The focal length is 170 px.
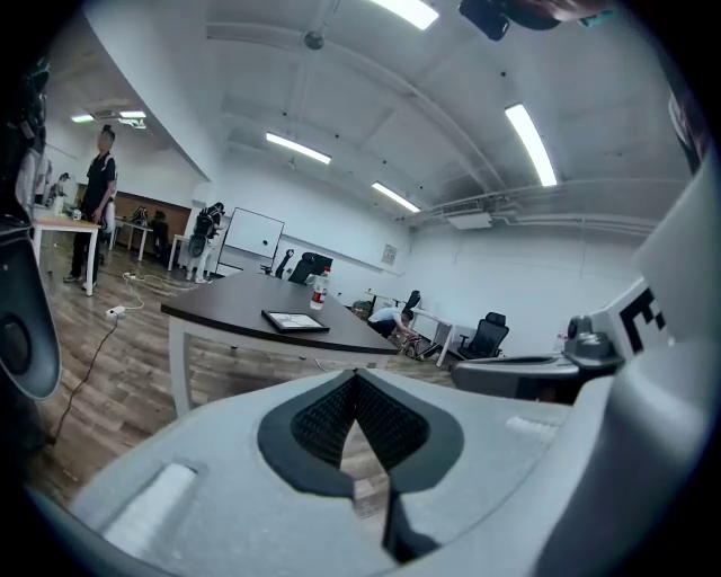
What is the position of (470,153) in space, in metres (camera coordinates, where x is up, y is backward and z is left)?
(2.211, -2.094, -1.898)

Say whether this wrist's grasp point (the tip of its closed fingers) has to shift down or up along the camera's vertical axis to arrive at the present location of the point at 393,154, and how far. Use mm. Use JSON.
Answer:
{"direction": "up", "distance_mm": 2611}

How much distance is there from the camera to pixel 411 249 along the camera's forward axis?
5.311 metres

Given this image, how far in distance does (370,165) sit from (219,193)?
3552 mm

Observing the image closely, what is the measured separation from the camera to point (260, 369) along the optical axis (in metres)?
1.286

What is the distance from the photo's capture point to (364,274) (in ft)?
16.401

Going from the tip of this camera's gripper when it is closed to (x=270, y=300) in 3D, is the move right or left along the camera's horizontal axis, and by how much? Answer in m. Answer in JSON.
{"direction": "left", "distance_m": 0.413}

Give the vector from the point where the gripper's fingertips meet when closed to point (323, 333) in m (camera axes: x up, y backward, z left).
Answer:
(-0.115, -0.478, 0.125)

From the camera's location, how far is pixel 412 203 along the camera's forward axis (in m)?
3.371

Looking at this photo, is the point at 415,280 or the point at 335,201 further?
the point at 415,280

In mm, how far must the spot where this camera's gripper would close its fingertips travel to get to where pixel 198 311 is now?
524

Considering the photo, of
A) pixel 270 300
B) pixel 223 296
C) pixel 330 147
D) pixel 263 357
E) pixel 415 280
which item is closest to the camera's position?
pixel 223 296

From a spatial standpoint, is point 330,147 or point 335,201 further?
point 335,201

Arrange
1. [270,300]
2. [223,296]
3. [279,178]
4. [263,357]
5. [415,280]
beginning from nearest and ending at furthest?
[223,296], [270,300], [263,357], [279,178], [415,280]

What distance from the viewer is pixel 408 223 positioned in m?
5.078

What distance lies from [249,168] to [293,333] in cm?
471.3

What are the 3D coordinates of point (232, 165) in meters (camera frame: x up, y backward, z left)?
(2.924, -3.038, 2.991)

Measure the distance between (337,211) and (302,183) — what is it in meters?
1.161

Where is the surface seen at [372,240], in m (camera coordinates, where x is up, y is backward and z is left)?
(1.329, -4.858, -0.457)

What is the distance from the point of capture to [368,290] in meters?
5.139

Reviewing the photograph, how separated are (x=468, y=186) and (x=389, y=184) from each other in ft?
5.858

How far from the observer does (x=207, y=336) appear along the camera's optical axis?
15.12 inches

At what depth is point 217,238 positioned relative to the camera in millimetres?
3208

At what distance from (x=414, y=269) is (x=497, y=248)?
7.879 ft

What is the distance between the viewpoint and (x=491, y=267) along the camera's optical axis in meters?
3.041

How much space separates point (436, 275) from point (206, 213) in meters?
5.399

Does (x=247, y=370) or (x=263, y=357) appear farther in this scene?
(x=263, y=357)
